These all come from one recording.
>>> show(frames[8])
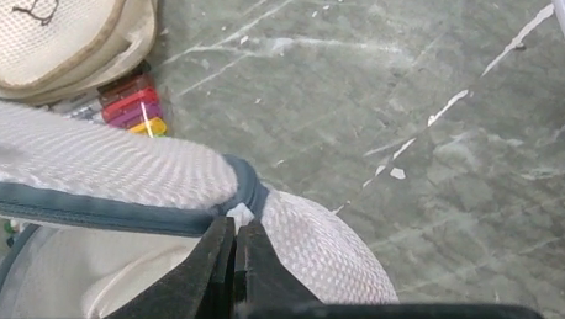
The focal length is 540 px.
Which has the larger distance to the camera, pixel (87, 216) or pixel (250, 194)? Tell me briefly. Probably pixel (250, 194).
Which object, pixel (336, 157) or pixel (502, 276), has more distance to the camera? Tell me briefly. It would be pixel (336, 157).
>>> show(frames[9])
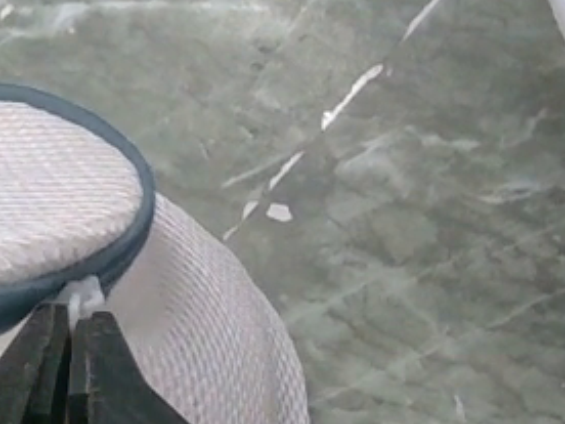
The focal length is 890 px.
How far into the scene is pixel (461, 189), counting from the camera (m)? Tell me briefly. It's roughly 0.311 metres from the lens.
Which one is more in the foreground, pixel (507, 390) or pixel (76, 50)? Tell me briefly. That would be pixel (507, 390).
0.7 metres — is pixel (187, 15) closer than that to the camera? yes
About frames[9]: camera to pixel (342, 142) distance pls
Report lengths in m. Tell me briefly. Close to 0.321 metres.
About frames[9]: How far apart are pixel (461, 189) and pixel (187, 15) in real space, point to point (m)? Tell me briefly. 0.121 metres or so.
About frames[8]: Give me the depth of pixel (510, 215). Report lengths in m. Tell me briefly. Maybe 0.292 metres.
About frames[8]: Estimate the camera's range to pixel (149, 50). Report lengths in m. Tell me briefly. Somewhere near 0.373 metres.
